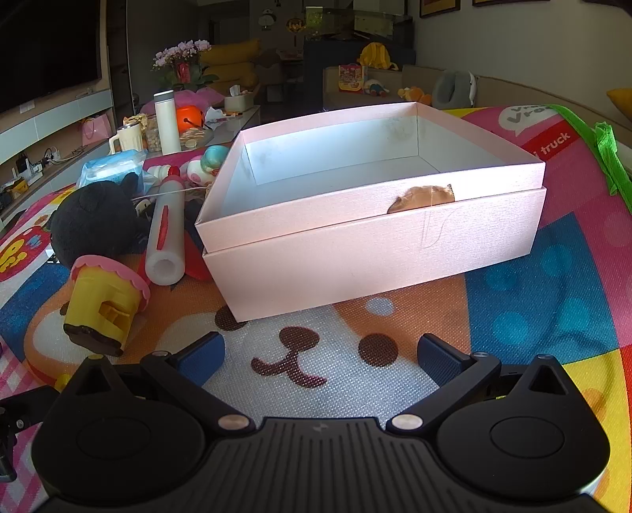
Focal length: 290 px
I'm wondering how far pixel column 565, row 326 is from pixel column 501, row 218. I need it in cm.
About 7.6 cm
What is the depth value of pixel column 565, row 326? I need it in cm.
About 12.5 cm
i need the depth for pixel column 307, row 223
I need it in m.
About 0.132 m
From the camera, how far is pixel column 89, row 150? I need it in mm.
About 1855 mm
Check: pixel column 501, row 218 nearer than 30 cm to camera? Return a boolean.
True
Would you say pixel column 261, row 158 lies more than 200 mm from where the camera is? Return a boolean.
True
